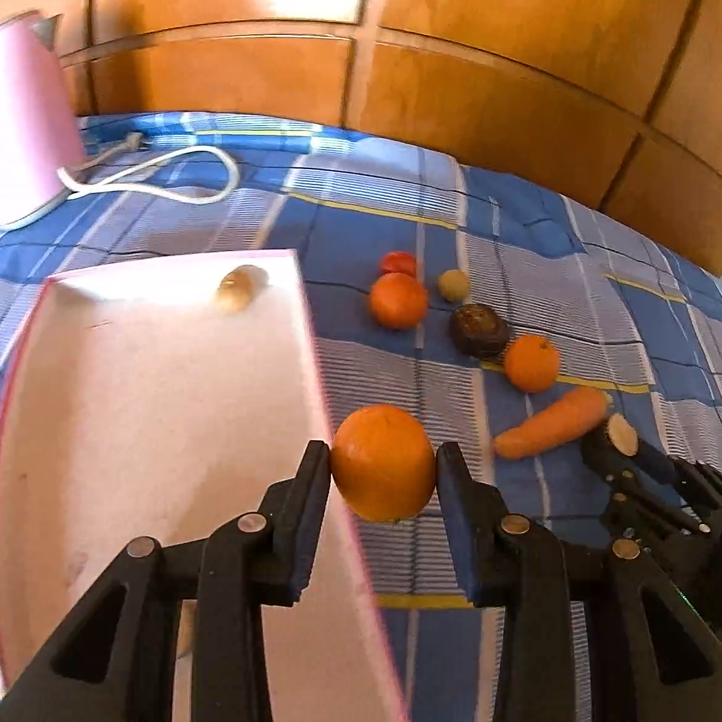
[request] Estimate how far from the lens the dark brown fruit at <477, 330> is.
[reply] 0.248 m
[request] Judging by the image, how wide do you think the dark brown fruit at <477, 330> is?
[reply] 0.042 m
